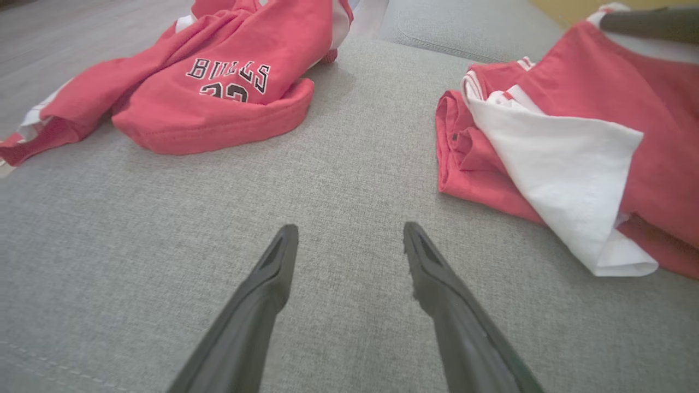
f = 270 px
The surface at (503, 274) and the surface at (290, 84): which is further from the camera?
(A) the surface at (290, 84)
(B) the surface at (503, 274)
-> A
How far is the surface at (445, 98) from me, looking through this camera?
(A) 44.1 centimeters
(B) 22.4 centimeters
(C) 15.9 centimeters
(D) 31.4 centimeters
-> B
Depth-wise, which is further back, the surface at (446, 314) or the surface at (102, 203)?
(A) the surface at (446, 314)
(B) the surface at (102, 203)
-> B
